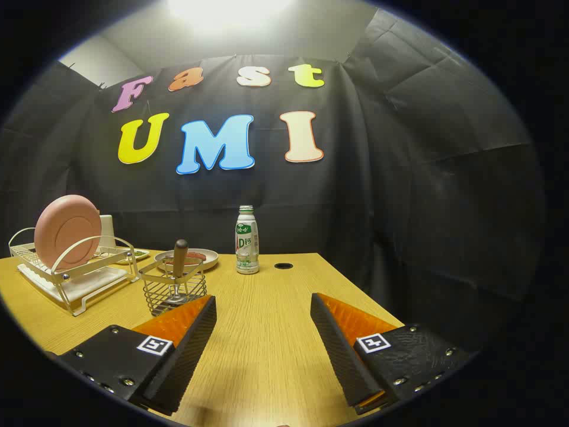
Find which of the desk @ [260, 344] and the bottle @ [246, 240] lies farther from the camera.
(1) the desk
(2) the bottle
2
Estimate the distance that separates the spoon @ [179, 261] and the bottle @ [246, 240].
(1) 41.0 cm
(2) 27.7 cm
2
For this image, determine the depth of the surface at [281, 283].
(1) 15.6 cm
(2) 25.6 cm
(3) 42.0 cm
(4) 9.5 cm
3
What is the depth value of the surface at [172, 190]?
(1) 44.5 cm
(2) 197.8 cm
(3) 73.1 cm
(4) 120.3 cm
3
